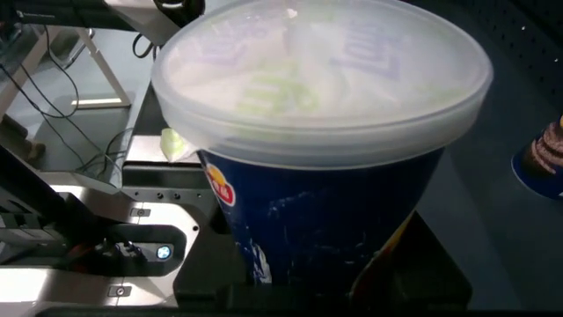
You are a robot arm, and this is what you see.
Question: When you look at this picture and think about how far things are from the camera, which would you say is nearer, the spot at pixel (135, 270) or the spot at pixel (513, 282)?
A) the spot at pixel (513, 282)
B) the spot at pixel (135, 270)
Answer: A) the spot at pixel (513, 282)

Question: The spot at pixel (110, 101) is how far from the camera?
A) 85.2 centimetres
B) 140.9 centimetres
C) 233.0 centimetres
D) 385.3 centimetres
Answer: B) 140.9 centimetres

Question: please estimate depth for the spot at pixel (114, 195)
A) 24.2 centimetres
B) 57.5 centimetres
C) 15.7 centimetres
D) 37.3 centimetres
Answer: D) 37.3 centimetres

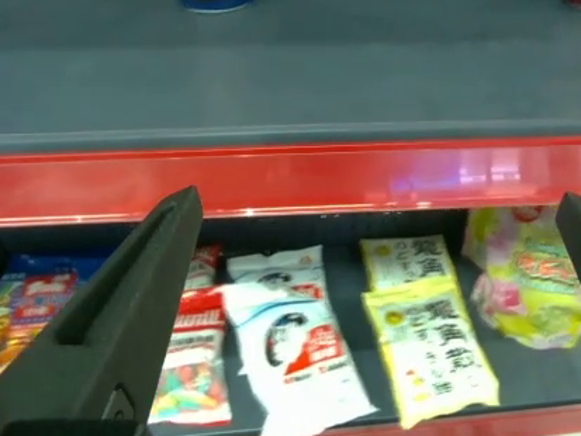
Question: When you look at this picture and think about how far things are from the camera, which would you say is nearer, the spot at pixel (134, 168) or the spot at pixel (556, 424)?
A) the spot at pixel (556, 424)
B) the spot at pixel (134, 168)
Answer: B) the spot at pixel (134, 168)

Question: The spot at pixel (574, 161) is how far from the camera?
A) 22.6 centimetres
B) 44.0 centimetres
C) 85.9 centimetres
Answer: A) 22.6 centimetres

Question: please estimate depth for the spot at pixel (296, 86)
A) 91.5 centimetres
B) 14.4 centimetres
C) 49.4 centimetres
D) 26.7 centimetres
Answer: D) 26.7 centimetres

